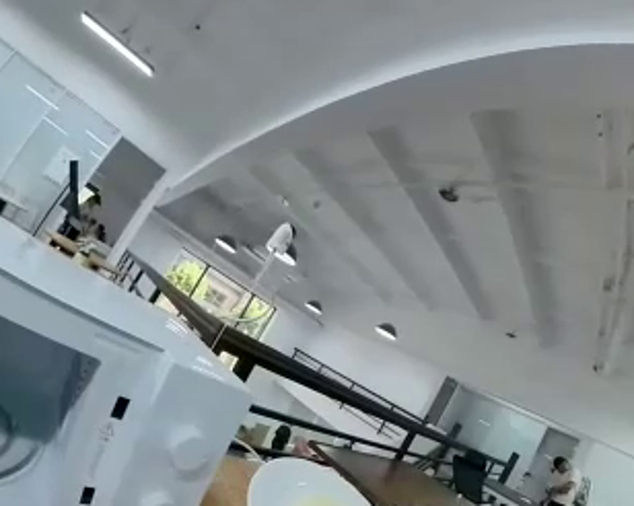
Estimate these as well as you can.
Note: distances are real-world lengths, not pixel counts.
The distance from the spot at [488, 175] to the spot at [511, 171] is 0.23 m.
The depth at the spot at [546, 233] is 3.07 m.
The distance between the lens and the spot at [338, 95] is 1.61 m.
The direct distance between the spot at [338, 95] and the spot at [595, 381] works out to 5.97 m.
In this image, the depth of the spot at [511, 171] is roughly 2.84 m.
